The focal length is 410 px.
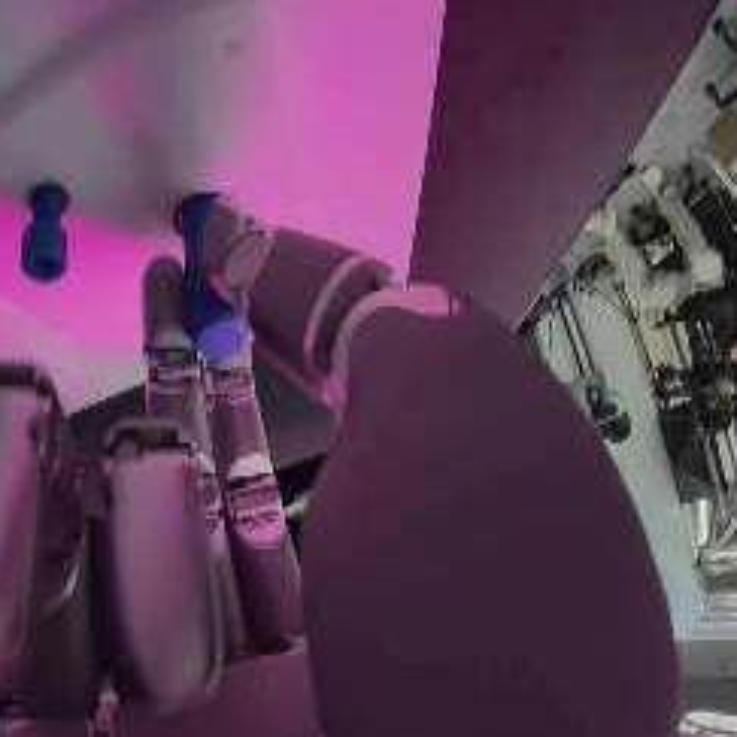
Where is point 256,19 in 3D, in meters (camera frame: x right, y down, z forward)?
(-0.025, -0.070, 0.085)

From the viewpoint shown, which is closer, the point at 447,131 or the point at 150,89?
the point at 150,89

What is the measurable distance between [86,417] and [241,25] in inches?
8.91

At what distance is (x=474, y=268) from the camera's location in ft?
0.83

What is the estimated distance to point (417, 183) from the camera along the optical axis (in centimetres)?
16.6

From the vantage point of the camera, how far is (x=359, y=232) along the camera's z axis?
0.583ft

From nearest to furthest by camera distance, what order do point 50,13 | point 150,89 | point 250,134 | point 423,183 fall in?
point 50,13
point 150,89
point 250,134
point 423,183

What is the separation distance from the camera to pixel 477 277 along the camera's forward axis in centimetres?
26.8

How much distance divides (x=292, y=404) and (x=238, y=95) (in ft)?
0.89

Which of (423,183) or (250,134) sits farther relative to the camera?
(423,183)

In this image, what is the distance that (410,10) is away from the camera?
9.9 cm

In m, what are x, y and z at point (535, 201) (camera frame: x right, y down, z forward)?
(0.092, -0.074, 0.210)

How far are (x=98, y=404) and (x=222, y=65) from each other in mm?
200

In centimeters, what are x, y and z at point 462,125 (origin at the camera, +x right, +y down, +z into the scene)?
(3.7, -7.5, 14.7)

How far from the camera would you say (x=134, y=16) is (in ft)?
0.23

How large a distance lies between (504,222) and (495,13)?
0.12 metres

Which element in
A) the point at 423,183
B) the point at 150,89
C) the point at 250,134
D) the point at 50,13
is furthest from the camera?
the point at 423,183

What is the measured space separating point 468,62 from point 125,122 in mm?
106

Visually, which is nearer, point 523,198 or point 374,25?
point 374,25

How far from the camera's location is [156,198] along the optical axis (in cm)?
11.3

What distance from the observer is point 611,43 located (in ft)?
0.43

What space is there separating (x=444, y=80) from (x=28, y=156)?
127mm

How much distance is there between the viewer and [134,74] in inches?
3.11
